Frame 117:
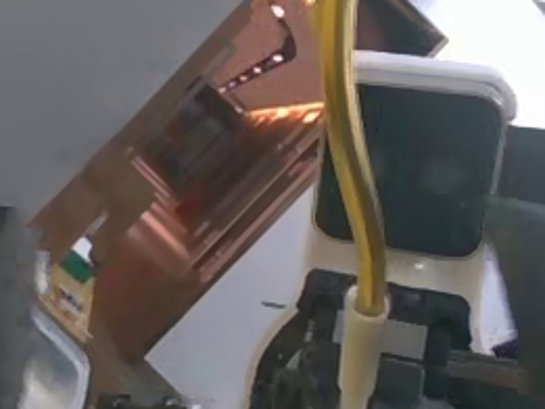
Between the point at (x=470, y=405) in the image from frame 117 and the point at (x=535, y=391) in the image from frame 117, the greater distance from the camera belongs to the point at (x=470, y=405) in the image from frame 117.
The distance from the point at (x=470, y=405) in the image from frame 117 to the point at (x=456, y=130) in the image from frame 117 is 2.3 inches.
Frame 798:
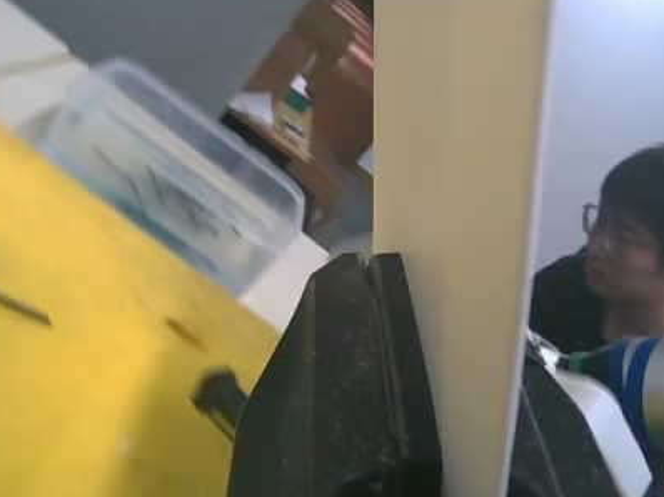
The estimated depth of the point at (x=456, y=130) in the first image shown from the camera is 7.4 inches.
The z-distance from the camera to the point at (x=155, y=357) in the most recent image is 14.7 inches.
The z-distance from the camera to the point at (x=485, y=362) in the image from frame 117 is 6.8 inches.
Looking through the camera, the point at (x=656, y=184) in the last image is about 34.8 inches away.
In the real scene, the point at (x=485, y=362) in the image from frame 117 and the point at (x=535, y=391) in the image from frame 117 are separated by 3.2 inches, point to point.
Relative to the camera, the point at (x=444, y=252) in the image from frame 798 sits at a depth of 2.5 inches.
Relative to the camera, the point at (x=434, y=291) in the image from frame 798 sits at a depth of 2.6 inches.
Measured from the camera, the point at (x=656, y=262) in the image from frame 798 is 35.6 inches away.
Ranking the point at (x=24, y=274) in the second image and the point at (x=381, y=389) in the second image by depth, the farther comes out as the point at (x=24, y=274) in the second image.
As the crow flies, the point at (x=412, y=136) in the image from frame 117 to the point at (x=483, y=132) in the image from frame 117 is 0.6 inches.
